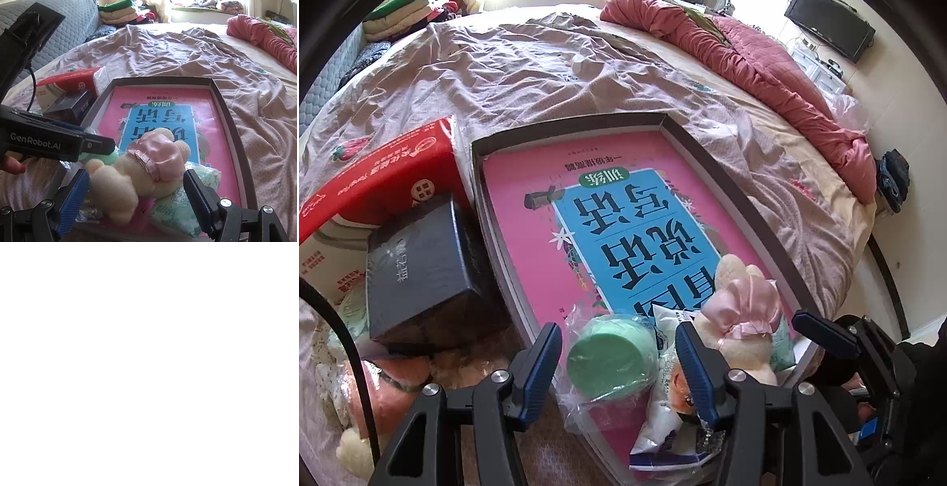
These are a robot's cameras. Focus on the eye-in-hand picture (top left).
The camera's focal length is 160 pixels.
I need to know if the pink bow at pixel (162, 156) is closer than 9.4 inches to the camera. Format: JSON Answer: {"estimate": true}
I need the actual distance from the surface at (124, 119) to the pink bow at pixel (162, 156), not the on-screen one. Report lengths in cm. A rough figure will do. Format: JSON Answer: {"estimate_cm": 16}
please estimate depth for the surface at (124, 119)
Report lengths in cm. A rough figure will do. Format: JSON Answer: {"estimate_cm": 28}
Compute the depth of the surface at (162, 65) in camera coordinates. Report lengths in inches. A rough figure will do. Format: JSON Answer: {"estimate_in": 18}
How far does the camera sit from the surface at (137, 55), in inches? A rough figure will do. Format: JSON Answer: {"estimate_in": 22}
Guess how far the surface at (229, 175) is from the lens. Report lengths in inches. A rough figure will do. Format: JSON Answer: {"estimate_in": 7}
